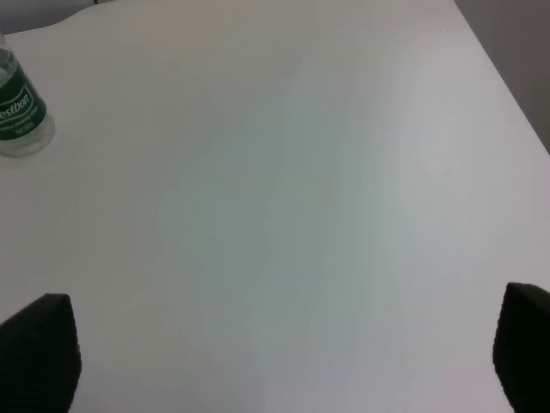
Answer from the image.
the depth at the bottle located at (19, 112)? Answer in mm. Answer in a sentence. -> Measured from the camera, the bottle located at (19, 112) is 379 mm away.
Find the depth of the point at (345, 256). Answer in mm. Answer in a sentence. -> The z-distance from the camera to the point at (345, 256) is 370 mm.
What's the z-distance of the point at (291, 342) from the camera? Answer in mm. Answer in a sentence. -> The camera is separated from the point at (291, 342) by 331 mm.
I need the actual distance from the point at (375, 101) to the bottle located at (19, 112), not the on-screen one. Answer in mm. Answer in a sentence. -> The direct distance between the point at (375, 101) and the bottle located at (19, 112) works out to 289 mm.
